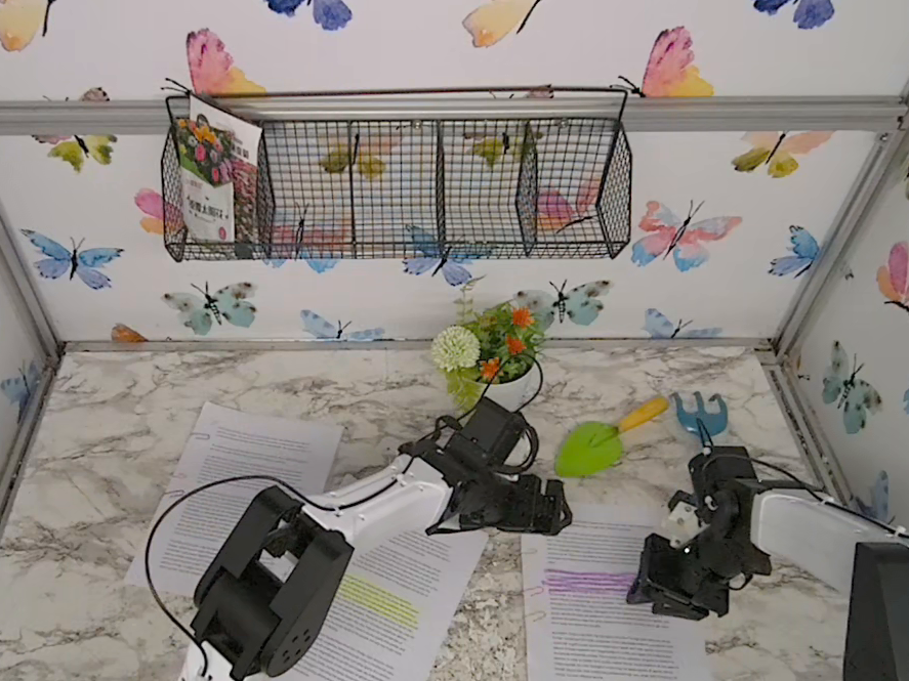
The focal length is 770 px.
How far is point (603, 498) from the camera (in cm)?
105.4
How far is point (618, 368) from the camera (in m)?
1.208
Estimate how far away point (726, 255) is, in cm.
113.9
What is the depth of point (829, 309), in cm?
117.2
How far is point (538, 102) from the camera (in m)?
0.957
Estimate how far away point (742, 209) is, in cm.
106.7
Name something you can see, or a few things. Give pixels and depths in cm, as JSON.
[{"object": "black wire basket", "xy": [488, 171], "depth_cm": 100.8}, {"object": "seed packet in basket", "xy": [213, 149], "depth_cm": 89.6}]
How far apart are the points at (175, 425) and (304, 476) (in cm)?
22.0
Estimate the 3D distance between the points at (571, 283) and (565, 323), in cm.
8.1
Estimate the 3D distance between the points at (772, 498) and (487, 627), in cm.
38.0
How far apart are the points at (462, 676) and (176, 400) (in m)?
0.583
